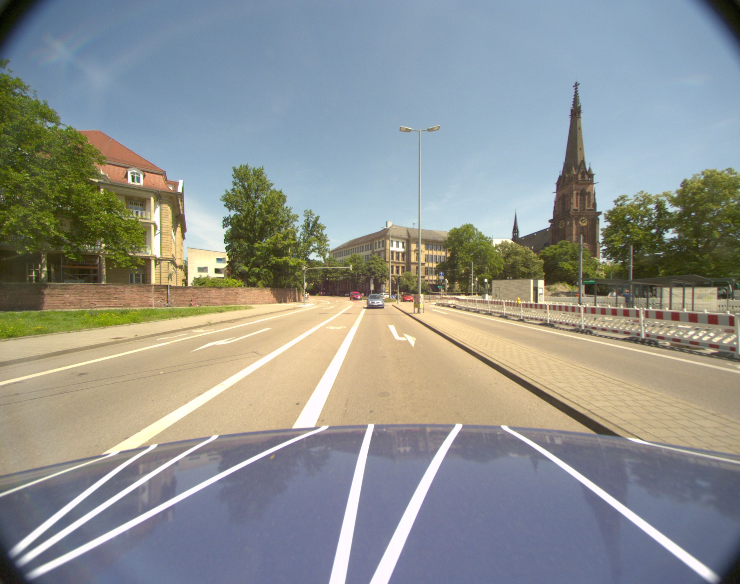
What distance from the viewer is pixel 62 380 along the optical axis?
5.43 meters

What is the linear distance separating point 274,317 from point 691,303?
1200 inches

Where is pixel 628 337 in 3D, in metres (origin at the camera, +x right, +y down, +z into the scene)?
(8.67, 1.44, 8.77)

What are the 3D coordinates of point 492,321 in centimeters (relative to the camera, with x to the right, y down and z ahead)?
(688, 151, 1479)

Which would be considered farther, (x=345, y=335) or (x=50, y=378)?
(x=345, y=335)

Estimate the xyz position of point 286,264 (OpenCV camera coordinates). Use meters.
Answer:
(-12.25, -4.36, 37.60)

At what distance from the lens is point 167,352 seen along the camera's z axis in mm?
7937

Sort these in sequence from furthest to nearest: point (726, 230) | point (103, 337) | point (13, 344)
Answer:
point (726, 230), point (103, 337), point (13, 344)

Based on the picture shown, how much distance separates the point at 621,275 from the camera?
2046 inches

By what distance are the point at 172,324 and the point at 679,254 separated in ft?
217

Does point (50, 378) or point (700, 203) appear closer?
point (50, 378)

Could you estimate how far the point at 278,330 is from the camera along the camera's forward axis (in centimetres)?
1234

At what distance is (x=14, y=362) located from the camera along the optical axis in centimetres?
650

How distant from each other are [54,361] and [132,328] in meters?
5.59

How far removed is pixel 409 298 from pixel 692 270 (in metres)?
42.5

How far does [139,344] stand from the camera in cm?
920

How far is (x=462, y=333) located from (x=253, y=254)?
4084 centimetres

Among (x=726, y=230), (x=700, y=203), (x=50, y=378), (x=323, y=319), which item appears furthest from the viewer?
(x=700, y=203)

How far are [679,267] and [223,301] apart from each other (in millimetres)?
68138

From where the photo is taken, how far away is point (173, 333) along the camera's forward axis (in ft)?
37.0

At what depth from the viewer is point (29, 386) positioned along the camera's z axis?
16.8ft

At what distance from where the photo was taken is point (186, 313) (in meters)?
18.6

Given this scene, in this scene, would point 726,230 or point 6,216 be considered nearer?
point 6,216
